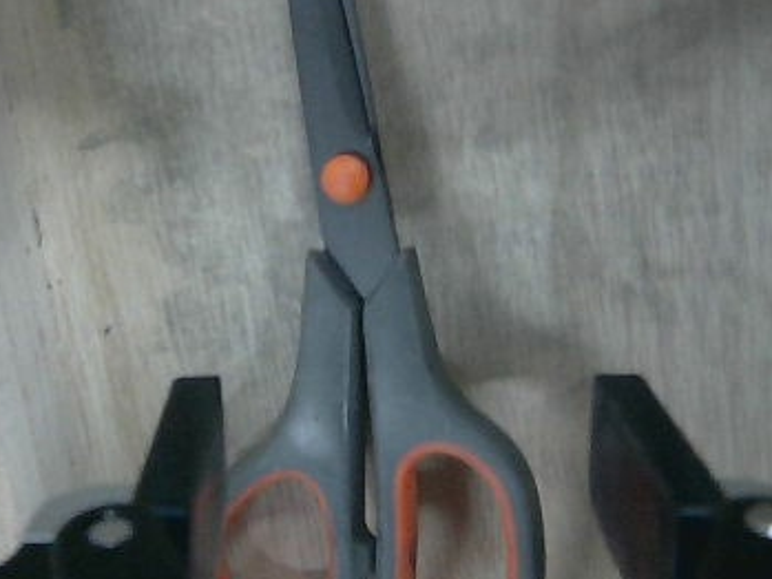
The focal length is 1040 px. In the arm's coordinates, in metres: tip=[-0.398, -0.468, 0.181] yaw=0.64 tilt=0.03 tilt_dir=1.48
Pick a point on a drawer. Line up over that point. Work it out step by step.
Drawer: pixel (715, 36)
Going straight down, the gripper lands at: (393, 313)
Offset right in the picture ~ 0.066 m
Offset up in the picture ~ 0.054 m
Picture right, in the arm's axes = (cos(yaw), sin(yaw)) = (cos(0.64), sin(0.64)) = (0.802, 0.597)
Picture up, in the arm's axes = (-sin(yaw), cos(yaw)) = (-0.597, 0.802)
Move = offset right * picture right + offset up * picture up = 0.066 * (0.802, 0.597) + 0.054 * (-0.597, 0.802) = (0.021, 0.083) m
Goal = tip + move = (-0.398, -0.468) + (0.021, 0.083) = (-0.377, -0.385) m
Distance to move = sqrt(0.021**2 + 0.083**2) = 0.086 m
Lined up already (within 0.02 m)? 0.086 >= 0.02, so no
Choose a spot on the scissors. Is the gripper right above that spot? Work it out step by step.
Scissors: pixel (343, 180)
Going straight down, the gripper lands at: (393, 313)
Offset right in the picture ~ -0.010 m
Offset up in the picture ~ 0.027 m
Picture right, in the arm's axes = (cos(yaw), sin(yaw)) = (cos(0.64), sin(0.64)) = (0.802, 0.597)
Picture up, in the arm's axes = (-sin(yaw), cos(yaw)) = (-0.597, 0.802)
Move = offset right * picture right + offset up * picture up = -0.010 * (0.802, 0.597) + 0.027 * (-0.597, 0.802) = (-0.024, 0.016) m
Goal = tip + move = (-0.398, -0.468) + (-0.024, 0.016) = (-0.422, -0.452) m
Distance to move = sqrt((-0.024)**2 + 0.016**2) = 0.029 m
Lined up (within 0.02 m)? 0.029 >= 0.02, so no
